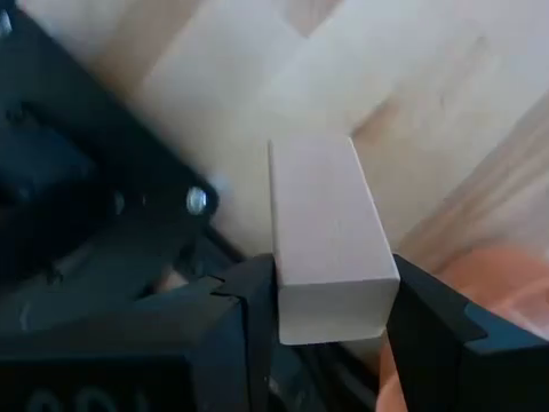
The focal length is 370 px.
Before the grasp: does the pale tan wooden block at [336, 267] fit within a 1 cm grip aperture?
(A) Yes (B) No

B

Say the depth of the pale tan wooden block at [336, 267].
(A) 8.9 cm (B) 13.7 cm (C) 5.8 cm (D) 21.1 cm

A

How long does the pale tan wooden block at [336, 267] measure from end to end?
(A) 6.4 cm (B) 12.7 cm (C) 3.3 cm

A

